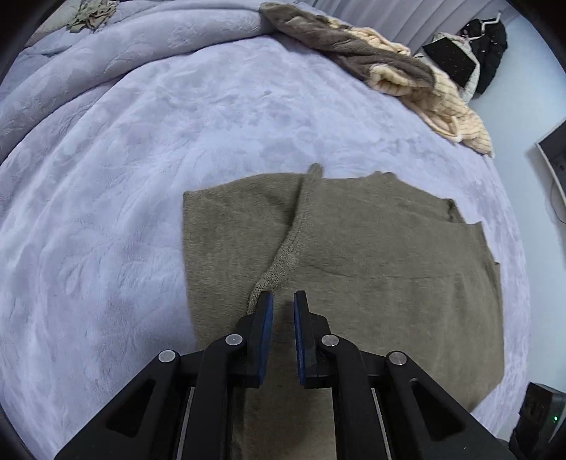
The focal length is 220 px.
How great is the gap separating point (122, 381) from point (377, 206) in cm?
24.7

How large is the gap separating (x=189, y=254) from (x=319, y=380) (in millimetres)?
105

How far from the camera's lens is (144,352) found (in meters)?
0.10

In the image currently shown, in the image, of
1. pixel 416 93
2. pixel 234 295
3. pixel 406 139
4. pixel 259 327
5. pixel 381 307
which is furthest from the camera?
pixel 416 93

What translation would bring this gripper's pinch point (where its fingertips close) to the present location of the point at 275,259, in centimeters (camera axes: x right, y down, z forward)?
(-0.6, -2.2, 1.1)

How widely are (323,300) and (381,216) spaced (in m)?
0.10

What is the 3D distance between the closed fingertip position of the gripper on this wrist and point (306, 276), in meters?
0.02

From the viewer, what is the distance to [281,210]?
159 millimetres

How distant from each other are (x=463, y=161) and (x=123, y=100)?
0.62 metres

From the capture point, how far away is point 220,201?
14.6 centimetres

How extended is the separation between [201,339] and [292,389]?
0.216ft

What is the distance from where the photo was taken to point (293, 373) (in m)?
0.12

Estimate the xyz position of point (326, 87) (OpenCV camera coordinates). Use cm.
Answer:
(6.1, -22.2, 25.7)

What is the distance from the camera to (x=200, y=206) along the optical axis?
13.9 cm

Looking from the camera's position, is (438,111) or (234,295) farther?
(438,111)

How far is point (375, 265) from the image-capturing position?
6.41 inches

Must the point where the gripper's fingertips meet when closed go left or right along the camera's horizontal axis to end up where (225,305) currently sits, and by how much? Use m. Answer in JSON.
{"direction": "left", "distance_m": 0.036}

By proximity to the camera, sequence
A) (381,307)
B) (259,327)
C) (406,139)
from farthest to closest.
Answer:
1. (406,139)
2. (381,307)
3. (259,327)

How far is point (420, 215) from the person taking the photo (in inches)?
8.28

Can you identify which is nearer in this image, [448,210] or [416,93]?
[448,210]

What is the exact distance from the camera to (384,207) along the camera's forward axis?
19.3cm

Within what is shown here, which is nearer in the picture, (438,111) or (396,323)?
(396,323)

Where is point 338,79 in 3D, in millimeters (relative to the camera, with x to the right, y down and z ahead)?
(90, -270, 285)

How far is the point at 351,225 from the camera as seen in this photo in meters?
0.17

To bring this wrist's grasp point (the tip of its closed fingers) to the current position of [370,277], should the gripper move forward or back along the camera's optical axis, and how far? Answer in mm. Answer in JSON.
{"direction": "forward", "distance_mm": 28}

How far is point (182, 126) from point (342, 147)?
16.1cm

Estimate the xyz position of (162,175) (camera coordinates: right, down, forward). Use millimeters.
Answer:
(-92, -49, 141)
